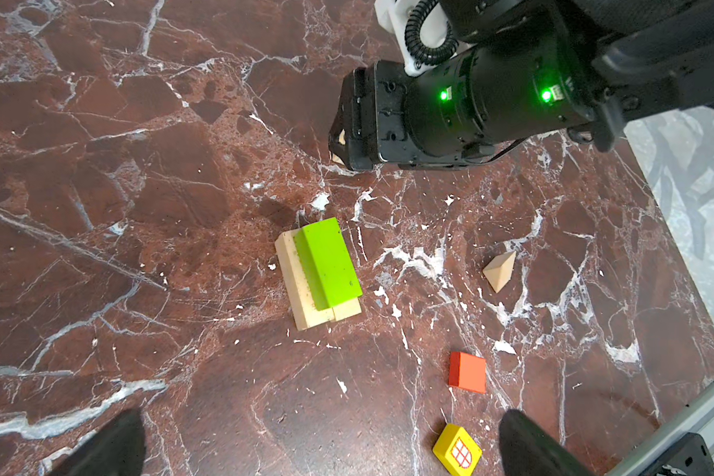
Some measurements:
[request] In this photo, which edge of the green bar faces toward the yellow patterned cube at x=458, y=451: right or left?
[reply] Right.
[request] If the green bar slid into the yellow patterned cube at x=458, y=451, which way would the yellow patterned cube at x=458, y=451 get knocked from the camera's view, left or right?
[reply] Right.
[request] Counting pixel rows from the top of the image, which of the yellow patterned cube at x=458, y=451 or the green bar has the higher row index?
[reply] The yellow patterned cube.
